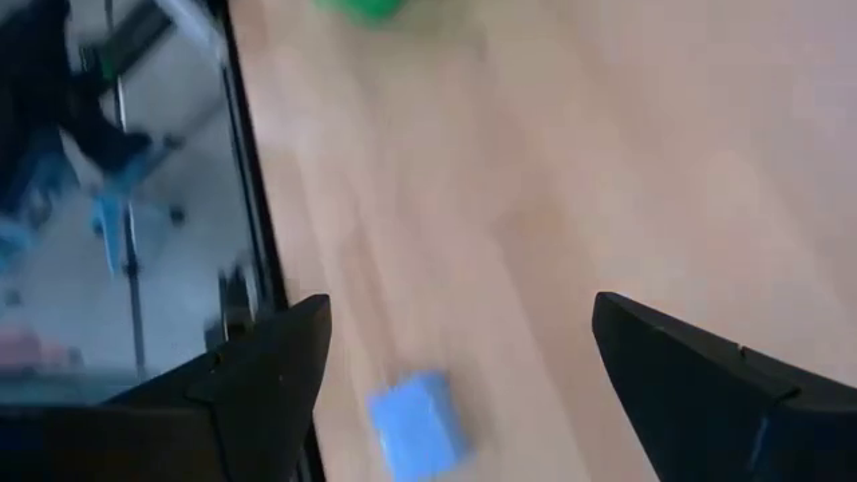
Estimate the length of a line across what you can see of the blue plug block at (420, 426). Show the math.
True size ~ 5.0 cm
Edge pixels: (381, 441), (456, 413)
Size in pixels = sqrt((456 - 381)**2 + (441 - 413)**2) = 80 px
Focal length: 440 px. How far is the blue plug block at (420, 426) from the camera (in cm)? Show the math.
Distance from the camera = focal length * true size / size in pixels = 440 * 5.0 / 80 = 27.5 cm
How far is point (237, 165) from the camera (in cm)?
42.9
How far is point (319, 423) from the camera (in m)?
0.334
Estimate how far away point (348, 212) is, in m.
0.352
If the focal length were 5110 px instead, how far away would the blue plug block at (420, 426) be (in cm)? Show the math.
Distance from the camera = focal length * true size / size in pixels = 5110 * 5.0 / 80 = 319.4 cm
